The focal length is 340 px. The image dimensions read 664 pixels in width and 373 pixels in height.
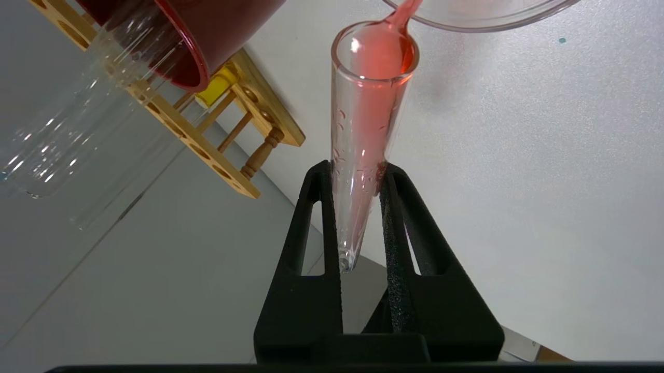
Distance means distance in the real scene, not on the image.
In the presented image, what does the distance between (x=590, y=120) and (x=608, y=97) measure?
1.5 centimetres

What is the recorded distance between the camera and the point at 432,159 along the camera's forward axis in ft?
0.846

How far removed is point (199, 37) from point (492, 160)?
0.186 metres

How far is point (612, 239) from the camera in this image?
211 millimetres

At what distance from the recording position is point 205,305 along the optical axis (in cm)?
60.0

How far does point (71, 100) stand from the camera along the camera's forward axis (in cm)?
15.1

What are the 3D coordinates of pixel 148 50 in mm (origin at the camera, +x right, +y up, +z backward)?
(-83, 62, -153)

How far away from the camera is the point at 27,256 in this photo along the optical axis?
1.327ft

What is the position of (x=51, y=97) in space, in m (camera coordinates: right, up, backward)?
(-0.318, 0.100, -0.380)

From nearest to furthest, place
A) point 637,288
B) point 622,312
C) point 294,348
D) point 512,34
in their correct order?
1. point 294,348
2. point 512,34
3. point 637,288
4. point 622,312

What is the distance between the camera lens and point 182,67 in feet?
0.530

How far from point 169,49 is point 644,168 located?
0.232 metres

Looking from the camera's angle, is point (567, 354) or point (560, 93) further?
point (567, 354)

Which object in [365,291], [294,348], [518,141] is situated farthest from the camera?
[365,291]

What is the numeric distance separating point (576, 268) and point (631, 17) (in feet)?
0.699

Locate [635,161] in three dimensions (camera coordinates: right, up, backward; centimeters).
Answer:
(14.6, 1.1, -15.8)

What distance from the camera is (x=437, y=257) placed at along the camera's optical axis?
0.089m

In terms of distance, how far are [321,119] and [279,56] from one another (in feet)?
0.228

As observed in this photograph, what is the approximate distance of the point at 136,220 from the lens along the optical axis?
485 millimetres

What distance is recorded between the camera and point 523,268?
31.6 centimetres

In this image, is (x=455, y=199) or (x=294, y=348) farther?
(x=455, y=199)

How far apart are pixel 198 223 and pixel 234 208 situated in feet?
0.227

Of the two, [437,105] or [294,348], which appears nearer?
[294,348]
